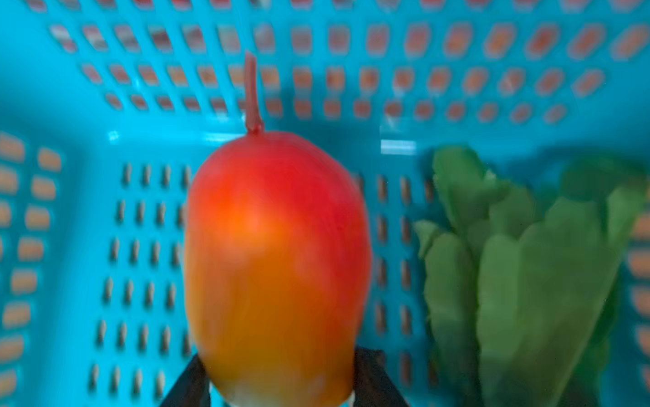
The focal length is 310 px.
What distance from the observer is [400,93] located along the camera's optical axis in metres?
0.10

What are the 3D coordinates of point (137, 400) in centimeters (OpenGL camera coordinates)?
(-7.1, -6.9, -10.9)

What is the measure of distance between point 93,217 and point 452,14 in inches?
5.63

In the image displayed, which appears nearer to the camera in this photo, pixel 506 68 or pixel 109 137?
pixel 506 68

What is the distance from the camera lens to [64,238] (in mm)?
110

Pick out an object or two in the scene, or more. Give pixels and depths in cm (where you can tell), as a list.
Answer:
- orange-red mango (277,276)
- green leaf (528,286): 10.2 cm

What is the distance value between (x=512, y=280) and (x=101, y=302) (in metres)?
0.15

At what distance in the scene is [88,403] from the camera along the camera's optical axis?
4.24 inches

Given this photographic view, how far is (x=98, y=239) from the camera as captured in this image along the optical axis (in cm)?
11.6

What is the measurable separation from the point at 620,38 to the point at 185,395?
13.7 centimetres

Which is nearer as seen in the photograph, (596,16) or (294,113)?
(596,16)

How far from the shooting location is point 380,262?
0.12 m

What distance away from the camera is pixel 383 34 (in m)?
0.09

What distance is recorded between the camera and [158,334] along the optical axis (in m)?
0.11

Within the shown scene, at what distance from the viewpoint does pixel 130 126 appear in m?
0.12

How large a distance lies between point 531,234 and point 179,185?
0.13m

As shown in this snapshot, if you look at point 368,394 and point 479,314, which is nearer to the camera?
point 368,394

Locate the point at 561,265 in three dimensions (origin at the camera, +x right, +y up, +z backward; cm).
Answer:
(6.9, -1.7, -10.3)
